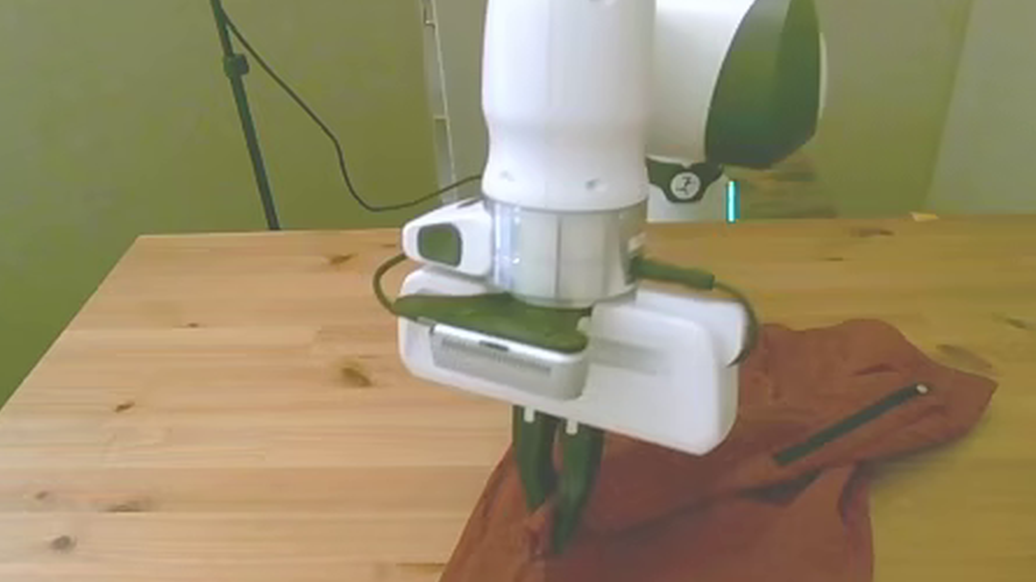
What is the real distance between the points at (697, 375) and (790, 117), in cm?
14.7
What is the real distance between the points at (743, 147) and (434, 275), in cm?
18.3
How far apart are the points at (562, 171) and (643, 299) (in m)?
0.077
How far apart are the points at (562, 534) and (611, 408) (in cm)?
9.8
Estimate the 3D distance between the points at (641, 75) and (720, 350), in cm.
13.7
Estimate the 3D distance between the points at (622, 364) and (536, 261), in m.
0.073
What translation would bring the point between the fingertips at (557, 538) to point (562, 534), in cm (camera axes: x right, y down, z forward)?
0.2, -0.7, -1.7
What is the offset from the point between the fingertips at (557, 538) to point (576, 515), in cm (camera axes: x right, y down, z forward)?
1.1, -1.9, -1.9
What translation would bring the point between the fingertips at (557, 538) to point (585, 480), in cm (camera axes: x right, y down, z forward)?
1.6, -4.1, -2.8
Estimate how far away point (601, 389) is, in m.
0.486
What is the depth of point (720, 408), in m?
0.456
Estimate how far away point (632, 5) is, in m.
0.417
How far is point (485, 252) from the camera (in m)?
0.469
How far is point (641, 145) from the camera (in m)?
0.452
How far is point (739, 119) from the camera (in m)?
0.487
